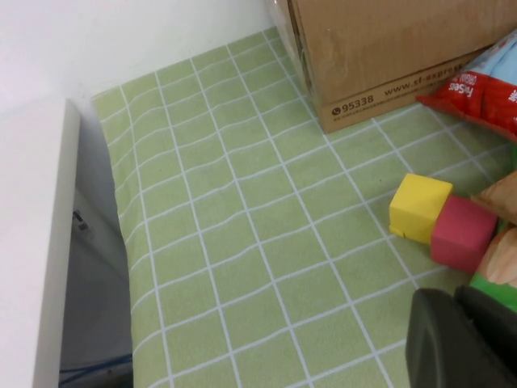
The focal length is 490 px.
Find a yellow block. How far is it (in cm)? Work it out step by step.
Pixel: (418, 207)
Edges: (404, 237), (428, 178)
Size in pixels = √((428 - 404)² + (237 - 178)²) = 64 px
Physical size ≈ 5.0 cm
Depth = focal length × physical size / size in pixels = 490 × 5.0 / 64 = 38.3 cm
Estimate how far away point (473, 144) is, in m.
0.427
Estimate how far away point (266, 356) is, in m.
0.360
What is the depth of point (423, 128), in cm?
45.5
